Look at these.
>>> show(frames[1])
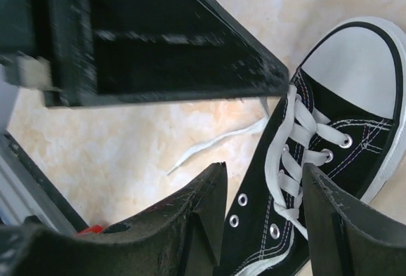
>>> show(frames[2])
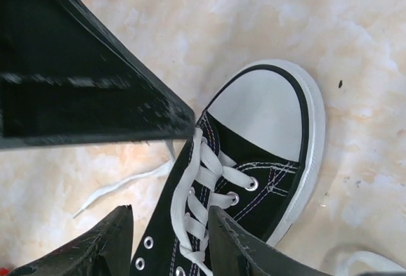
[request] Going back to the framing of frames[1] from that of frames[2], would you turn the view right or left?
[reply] Left
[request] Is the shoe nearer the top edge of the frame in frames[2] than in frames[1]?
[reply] No
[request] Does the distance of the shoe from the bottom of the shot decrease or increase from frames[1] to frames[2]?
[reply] Decrease
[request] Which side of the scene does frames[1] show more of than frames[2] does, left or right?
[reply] Left
